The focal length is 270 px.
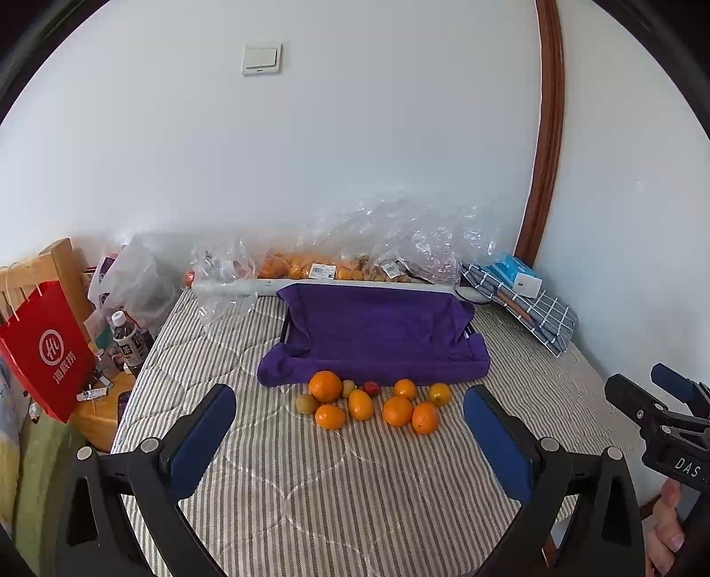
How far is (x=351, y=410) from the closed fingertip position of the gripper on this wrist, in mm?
219

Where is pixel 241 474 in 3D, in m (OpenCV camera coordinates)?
(-0.125, 0.189, 0.250)

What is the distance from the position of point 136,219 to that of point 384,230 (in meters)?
0.67

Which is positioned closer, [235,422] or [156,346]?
[235,422]

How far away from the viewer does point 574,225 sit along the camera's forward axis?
1.805 ft

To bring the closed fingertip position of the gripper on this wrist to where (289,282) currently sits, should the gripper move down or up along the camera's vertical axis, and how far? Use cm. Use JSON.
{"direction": "up", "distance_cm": 8.5}

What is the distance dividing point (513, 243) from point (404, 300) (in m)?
0.52

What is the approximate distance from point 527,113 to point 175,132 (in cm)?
95.9

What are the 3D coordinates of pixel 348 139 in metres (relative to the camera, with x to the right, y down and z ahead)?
(-0.006, -0.389, 0.545)

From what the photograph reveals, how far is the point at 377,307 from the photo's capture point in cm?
53.3

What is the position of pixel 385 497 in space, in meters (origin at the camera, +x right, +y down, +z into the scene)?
(0.038, 0.209, 0.247)

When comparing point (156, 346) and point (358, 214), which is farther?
point (358, 214)

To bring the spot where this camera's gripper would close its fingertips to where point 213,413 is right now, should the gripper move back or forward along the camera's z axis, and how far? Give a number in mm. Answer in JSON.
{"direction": "back", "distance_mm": 45}

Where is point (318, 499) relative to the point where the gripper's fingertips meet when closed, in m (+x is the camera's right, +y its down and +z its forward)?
(-0.035, 0.171, 0.109)

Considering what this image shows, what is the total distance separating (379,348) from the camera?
44.4cm

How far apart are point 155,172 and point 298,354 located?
1.926 ft

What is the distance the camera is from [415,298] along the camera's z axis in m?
0.55

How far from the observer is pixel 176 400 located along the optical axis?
0.32 meters

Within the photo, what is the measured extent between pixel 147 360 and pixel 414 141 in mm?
733

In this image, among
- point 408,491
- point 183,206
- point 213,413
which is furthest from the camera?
point 183,206

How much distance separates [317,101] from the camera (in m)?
0.48

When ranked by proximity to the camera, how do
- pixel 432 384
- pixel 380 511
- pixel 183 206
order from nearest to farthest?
pixel 380 511 < pixel 432 384 < pixel 183 206

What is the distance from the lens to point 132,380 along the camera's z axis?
0.43 metres

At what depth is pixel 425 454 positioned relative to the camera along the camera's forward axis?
294 millimetres

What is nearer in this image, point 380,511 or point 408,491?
point 380,511

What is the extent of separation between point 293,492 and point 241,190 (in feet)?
2.01

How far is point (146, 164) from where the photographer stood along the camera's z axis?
1.550 ft
